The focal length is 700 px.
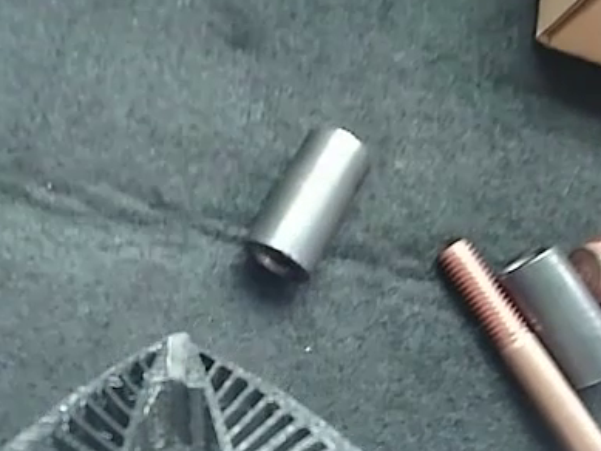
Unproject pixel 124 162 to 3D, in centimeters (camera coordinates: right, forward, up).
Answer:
(-4.2, 16.6, 1.5)

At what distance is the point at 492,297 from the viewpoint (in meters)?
0.176

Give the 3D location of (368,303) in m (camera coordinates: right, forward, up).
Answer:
(0.017, 0.175, -0.019)

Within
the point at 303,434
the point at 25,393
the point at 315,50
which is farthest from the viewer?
the point at 315,50

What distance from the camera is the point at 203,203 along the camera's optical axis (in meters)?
0.169

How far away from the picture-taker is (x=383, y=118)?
0.192m

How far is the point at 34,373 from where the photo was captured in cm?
14.6

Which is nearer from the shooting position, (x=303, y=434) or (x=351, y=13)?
(x=303, y=434)

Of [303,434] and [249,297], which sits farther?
[249,297]

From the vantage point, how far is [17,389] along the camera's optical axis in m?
0.144

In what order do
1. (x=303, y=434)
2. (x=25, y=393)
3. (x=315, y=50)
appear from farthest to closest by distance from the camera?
(x=315, y=50) → (x=25, y=393) → (x=303, y=434)

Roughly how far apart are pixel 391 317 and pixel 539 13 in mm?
104

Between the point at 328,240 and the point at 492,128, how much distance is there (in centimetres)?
6.7

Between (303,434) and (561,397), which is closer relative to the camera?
(303,434)

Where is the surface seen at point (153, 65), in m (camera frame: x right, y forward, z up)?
(-0.037, 0.176, 0.040)

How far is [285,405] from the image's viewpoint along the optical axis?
0.352ft

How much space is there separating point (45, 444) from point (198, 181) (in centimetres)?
8.7

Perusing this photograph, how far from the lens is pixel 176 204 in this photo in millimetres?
167

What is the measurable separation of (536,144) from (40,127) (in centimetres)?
13.3

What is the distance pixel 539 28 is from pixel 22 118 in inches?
5.73

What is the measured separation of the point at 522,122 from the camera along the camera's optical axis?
205 mm

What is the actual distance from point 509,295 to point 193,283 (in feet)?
0.256

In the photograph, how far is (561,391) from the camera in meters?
0.170
